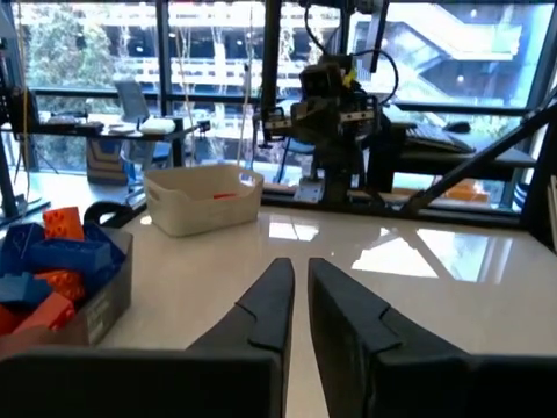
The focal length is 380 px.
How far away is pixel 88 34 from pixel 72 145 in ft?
3.668

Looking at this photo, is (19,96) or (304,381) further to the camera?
(19,96)

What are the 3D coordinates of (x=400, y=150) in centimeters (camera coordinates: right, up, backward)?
(33.6, 16.2, -106.2)

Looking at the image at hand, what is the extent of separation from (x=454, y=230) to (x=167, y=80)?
3418 millimetres

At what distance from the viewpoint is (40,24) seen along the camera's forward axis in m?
3.482

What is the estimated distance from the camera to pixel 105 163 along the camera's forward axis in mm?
3729

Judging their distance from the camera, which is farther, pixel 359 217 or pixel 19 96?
pixel 19 96

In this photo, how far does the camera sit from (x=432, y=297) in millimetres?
484

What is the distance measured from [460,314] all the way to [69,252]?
0.435m

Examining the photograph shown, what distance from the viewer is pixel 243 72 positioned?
136.19 inches

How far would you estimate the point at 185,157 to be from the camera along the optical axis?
2.557 m

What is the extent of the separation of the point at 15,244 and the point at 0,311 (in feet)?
0.335

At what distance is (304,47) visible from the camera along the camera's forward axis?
3.212m

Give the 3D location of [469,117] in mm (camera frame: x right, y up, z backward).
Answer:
(1685, 807, -3436)

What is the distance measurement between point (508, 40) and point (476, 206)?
3171mm

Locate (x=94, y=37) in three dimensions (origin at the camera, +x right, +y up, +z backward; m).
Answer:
(-1.764, 1.640, -3.481)

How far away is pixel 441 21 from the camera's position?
322.8 cm

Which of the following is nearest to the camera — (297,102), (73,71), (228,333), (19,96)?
(228,333)

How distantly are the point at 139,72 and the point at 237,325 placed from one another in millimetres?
3963

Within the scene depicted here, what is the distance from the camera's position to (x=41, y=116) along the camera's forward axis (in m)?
2.270

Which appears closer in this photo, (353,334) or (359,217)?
(353,334)

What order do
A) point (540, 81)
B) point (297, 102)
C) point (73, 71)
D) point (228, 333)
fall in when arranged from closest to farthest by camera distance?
point (228, 333) < point (297, 102) < point (540, 81) < point (73, 71)

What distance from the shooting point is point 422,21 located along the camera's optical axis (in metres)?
3.240
